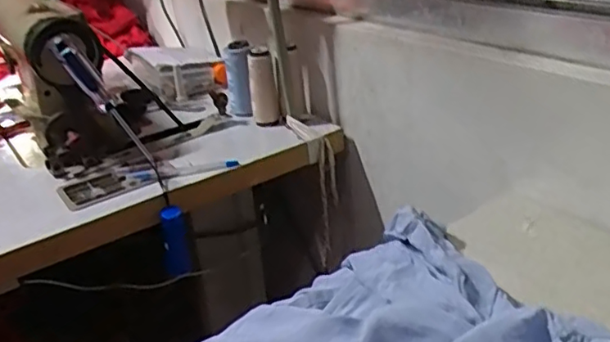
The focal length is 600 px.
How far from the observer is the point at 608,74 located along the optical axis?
58.7 cm

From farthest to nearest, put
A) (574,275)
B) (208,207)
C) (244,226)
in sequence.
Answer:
(244,226)
(208,207)
(574,275)

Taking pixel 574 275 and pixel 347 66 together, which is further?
pixel 347 66

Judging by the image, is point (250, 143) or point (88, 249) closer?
point (88, 249)

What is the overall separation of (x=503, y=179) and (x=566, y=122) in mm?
100

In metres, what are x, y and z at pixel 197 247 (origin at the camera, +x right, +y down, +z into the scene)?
(-0.164, 0.117, 0.921)

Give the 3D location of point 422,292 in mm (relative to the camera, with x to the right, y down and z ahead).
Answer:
(94, 97, 482)

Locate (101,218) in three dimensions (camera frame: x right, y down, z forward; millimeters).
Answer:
(-249, 58, 738)

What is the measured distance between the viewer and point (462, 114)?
2.411 feet

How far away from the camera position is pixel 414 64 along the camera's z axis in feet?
2.56

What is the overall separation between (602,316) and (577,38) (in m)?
0.28

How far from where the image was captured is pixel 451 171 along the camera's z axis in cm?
76.6

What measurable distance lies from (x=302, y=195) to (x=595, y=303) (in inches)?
25.45

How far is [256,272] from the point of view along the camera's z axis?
1.02m

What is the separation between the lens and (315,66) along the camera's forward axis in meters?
0.97

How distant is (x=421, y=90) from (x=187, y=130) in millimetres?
372

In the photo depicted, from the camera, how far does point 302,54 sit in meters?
0.94

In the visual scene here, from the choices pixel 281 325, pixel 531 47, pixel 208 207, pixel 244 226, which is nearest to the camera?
pixel 281 325

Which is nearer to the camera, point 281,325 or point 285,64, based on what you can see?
point 281,325

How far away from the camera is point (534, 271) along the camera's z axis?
56.7 centimetres

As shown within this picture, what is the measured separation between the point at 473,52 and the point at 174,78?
0.57 metres

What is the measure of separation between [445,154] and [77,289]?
511 mm

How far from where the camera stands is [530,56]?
2.144 ft
